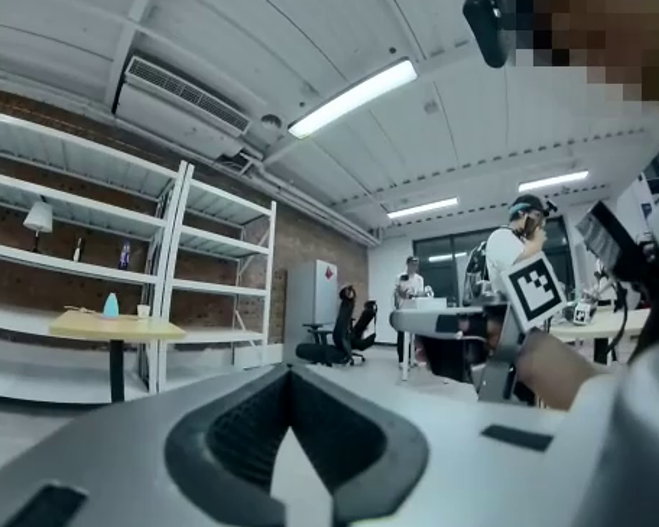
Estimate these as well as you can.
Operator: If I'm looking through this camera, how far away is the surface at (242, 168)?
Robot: 241 cm
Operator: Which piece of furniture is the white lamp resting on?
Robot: On the white shelving unit
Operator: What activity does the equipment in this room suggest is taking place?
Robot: Testing or demonstrating hand-held grippers
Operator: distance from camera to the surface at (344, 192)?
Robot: 370 cm
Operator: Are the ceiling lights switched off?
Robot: No, the ceiling lights are switched on.
